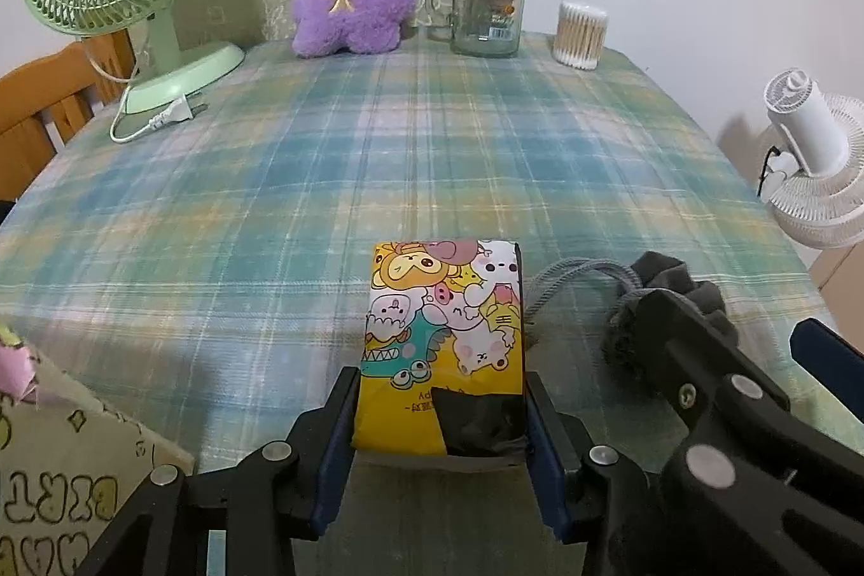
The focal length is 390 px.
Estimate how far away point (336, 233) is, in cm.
19.0
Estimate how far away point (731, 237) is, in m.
0.199
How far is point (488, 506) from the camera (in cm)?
11.2
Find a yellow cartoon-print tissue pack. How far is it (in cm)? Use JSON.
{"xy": [440, 399], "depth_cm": 9.9}
